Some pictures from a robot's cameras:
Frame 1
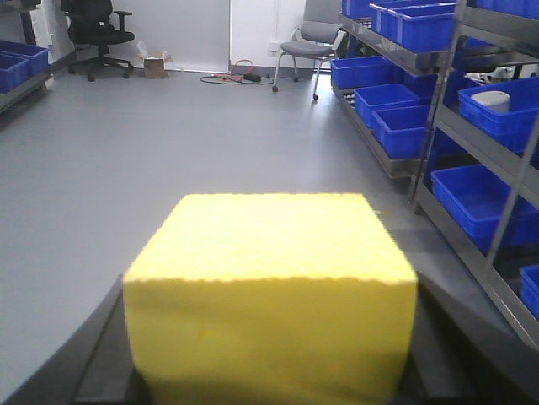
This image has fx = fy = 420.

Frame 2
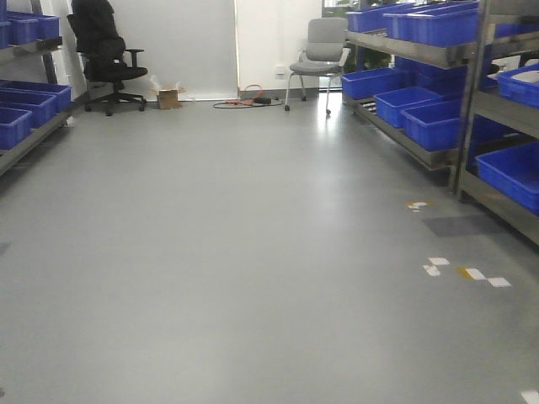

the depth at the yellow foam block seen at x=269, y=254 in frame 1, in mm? 81 millimeters
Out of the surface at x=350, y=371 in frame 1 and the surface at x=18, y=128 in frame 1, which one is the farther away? The surface at x=18, y=128 in frame 1
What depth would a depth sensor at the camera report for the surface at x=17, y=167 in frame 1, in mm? 2345 millimeters
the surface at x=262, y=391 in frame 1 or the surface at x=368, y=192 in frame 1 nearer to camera The surface at x=262, y=391 in frame 1
